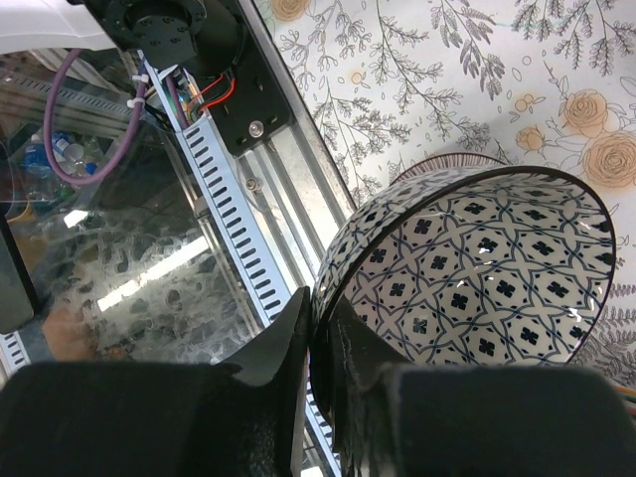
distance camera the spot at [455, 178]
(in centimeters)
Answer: 11
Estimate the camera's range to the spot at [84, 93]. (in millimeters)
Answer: 834
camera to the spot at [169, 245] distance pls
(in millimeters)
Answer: 402
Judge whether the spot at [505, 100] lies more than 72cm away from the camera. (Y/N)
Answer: N.
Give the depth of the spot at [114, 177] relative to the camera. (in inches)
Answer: 17
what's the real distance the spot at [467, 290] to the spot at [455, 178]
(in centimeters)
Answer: 8
